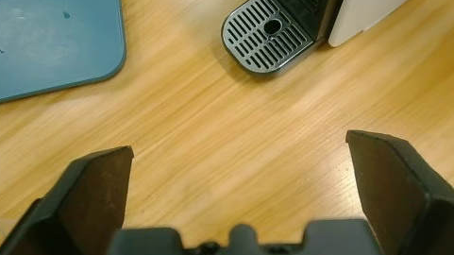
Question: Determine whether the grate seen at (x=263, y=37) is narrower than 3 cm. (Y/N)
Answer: N

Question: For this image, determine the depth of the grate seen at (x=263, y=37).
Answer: approx. 29.9 cm

